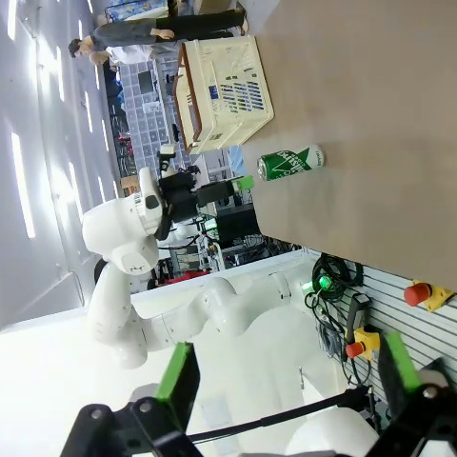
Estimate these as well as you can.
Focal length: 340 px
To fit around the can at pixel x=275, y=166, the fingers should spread 5 cm.
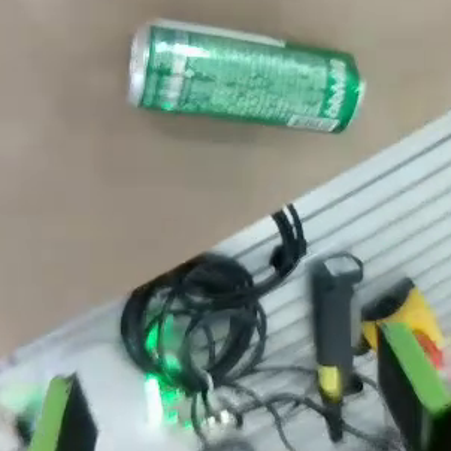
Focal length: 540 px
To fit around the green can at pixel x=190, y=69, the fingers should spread 5 cm.
